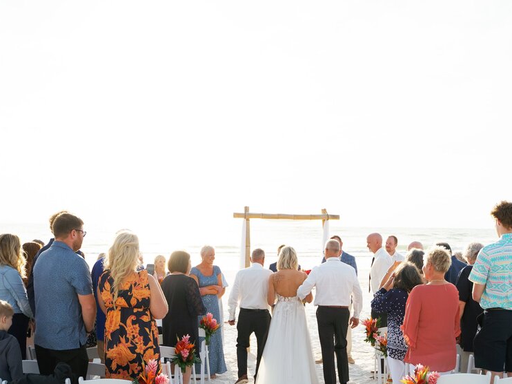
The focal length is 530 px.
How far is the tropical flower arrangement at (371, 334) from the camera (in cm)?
687.1
